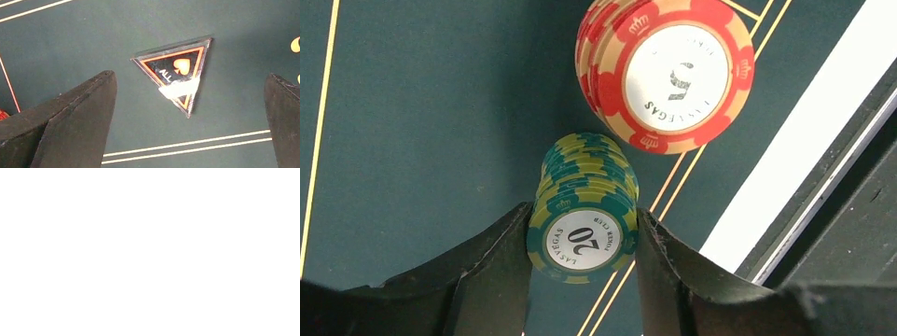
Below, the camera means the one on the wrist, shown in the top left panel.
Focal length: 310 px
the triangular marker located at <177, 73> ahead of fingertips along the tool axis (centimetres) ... 6.3
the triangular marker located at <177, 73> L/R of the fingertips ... left
